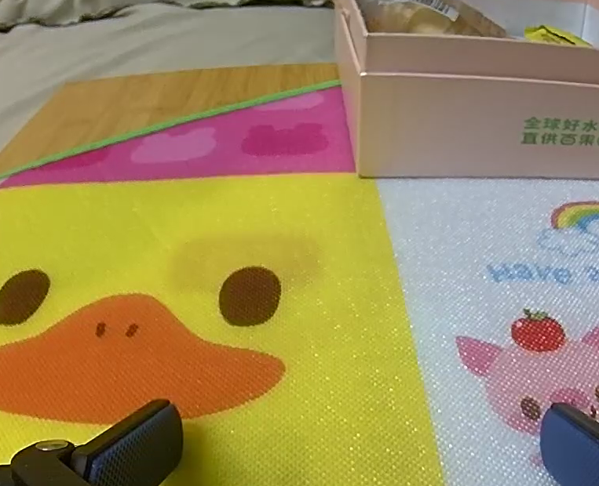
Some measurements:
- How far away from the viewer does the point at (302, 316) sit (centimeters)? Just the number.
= 19.1
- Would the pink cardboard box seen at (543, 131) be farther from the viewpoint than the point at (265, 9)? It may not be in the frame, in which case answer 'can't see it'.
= no
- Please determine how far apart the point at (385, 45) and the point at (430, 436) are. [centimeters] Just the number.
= 15.2
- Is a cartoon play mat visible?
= yes
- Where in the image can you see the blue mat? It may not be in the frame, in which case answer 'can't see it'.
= can't see it
